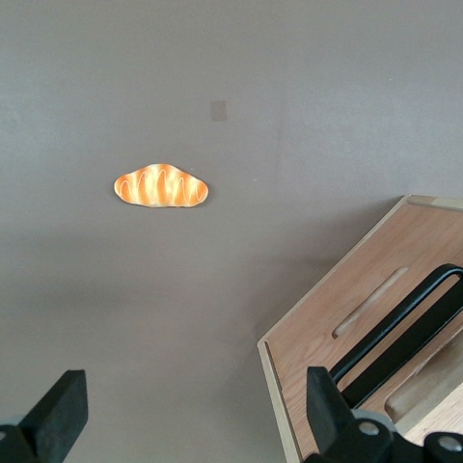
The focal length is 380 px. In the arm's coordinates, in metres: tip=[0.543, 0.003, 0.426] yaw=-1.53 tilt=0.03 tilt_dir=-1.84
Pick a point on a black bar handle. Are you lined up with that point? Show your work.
Black bar handle: pixel (419, 323)
Going straight down, the gripper lands at: (205, 223)
Gap right in the image ≈ 0.204 m
Gap up in the image ≈ -0.063 m
Image right, in the arm's axes = (cos(yaw), sin(yaw)) = (cos(-1.53), sin(-1.53)) = (0.041, -0.999)
Image up, in the arm's axes = (-sin(yaw), cos(yaw)) = (0.999, 0.041)
Move = gap right · image right + gap up · image up = 0.204 · (0.041, -0.999) + (-0.063) · (0.999, 0.041) = (-0.055, -0.206) m
New position = tip + move = (0.543, 0.003) + (-0.055, -0.206) = (0.488, -0.203) m
Length of the move = √((-0.055)² + (-0.206)²) = 0.213 m
Lined up (within 0.02 m)? 0.213 ≥ 0.02, so no
